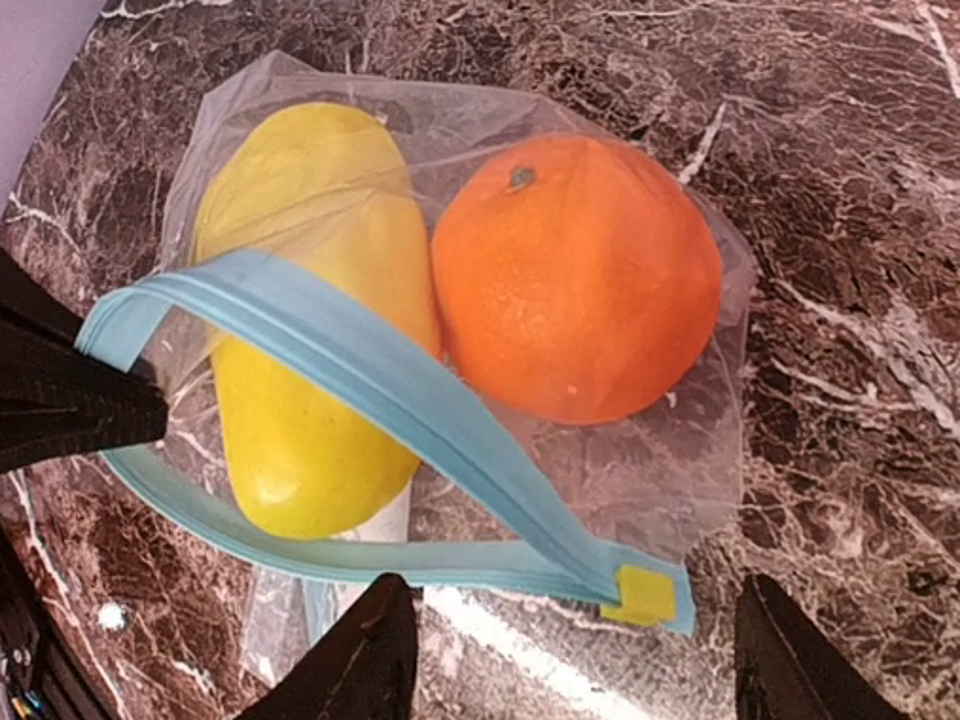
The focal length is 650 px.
Can you tell me the distance from the gripper's fingers to the yellow oblong toy fruit at (315, 188)?
[A] 11.3 centimetres [B] 6.7 centimetres
A
In gripper-forward terms, how far away is the bag at (601, 506) from the tips?
[A] 4.0 centimetres [B] 8.2 centimetres
B
Which side of the fingers is the bag at (601, 506) on, and how far over? Report lengths in cm.
0.8 centimetres to the right.
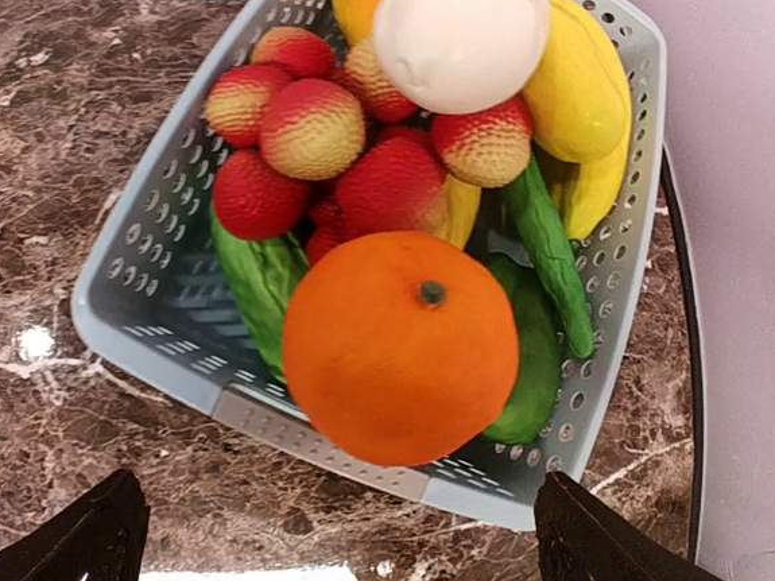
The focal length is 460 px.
Can you tell me the distance from the gripper's fingers to the basket at (155, 310)?
[A] 15.6 centimetres [B] 32.8 centimetres [C] 68.9 centimetres [D] 7.4 centimetres
A
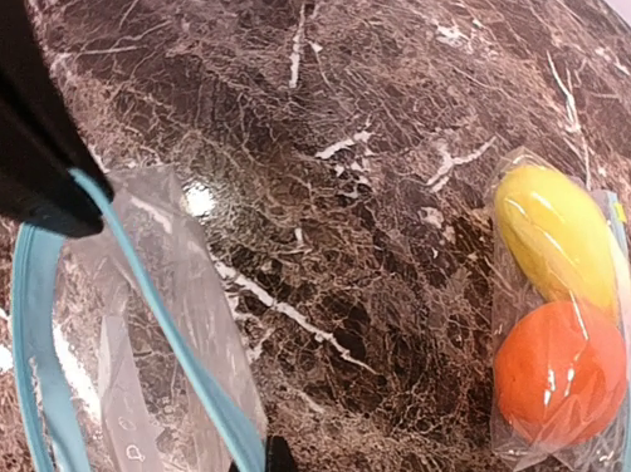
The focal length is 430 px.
Can you tell me the distance from the gripper's fingers to the orange ball at (559, 364)?
[A] 14.8 centimetres [B] 27.1 centimetres [C] 49.6 centimetres [D] 8.1 centimetres
A
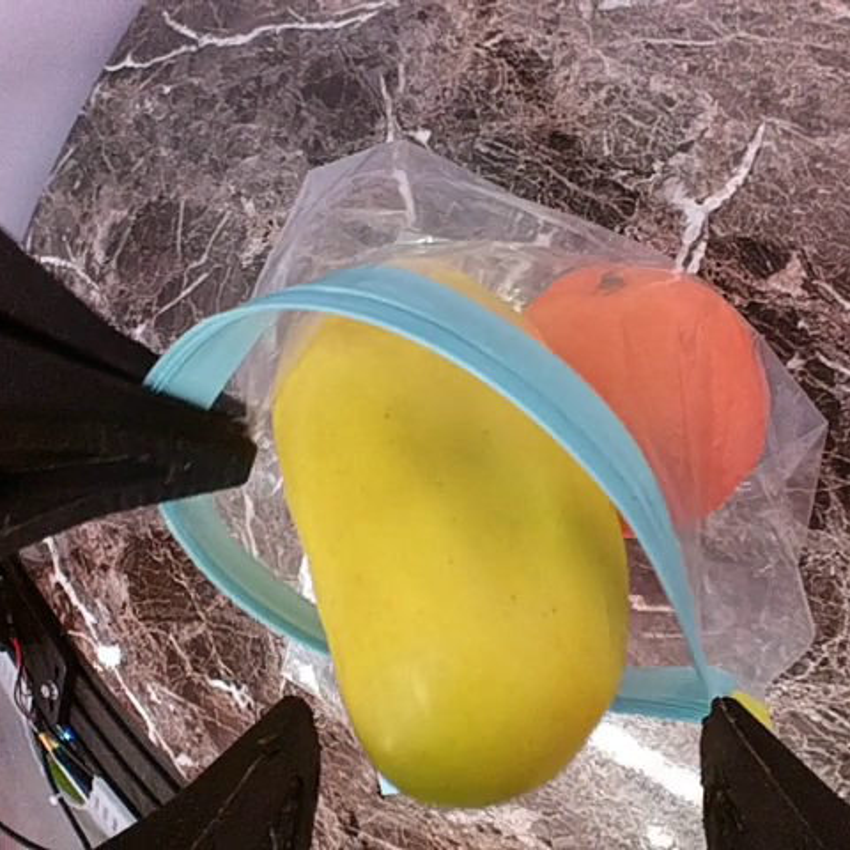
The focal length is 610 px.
Can you tell me the distance from the gripper's fingers to the bag at (723, 576)?
[A] 6.0 centimetres [B] 11.8 centimetres
B
